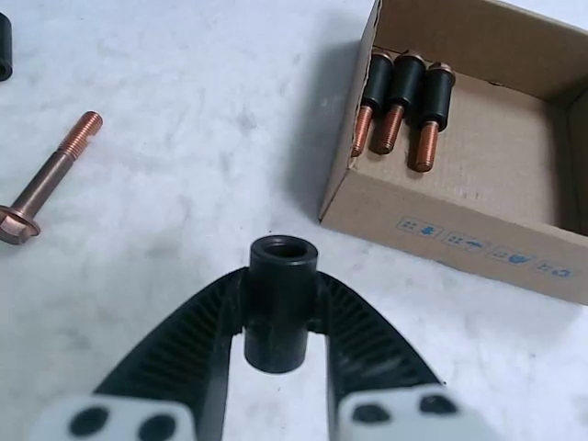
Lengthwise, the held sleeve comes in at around 4.2 centimeters.
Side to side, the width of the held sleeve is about 2.1 centimeters.
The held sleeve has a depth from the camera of 11.9 centimeters.
